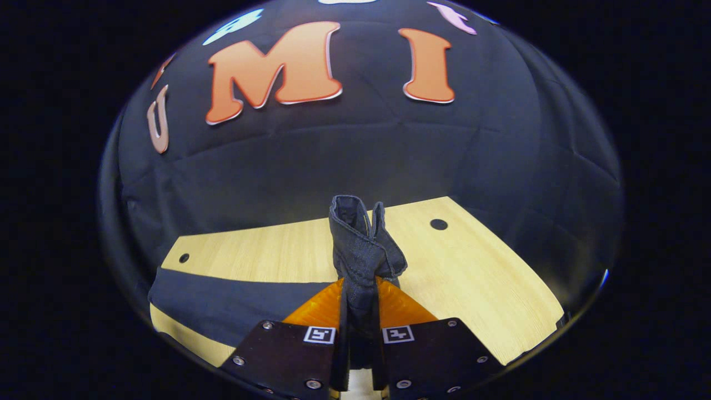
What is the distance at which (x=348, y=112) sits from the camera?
37.7 centimetres

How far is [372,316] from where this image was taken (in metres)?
0.08

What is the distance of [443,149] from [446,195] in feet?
0.73

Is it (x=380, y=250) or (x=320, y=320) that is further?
(x=380, y=250)

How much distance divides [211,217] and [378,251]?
642mm

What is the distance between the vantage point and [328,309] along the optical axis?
0.295ft

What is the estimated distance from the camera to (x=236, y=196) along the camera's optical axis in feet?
1.52

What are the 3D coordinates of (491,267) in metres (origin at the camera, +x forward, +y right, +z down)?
(0.319, 0.331, 0.175)

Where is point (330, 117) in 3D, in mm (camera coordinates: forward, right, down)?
(378, -64, -239)

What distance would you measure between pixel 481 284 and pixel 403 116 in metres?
0.50

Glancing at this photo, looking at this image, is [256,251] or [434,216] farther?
[434,216]

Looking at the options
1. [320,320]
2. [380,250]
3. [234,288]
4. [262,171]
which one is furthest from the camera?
[262,171]

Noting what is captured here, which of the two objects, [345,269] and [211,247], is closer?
[345,269]

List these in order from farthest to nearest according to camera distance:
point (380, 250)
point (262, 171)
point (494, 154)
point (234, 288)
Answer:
1. point (494, 154)
2. point (262, 171)
3. point (234, 288)
4. point (380, 250)

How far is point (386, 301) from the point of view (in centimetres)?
9.9

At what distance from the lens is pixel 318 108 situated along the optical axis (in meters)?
0.36

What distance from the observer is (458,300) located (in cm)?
26.8

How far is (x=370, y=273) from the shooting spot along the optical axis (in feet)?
0.48

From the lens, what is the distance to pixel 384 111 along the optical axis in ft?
1.27

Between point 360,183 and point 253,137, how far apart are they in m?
0.34

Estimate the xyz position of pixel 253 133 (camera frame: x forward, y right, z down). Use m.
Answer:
(0.360, -0.260, -0.206)

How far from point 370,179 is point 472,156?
395 millimetres

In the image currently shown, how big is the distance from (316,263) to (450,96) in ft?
2.08
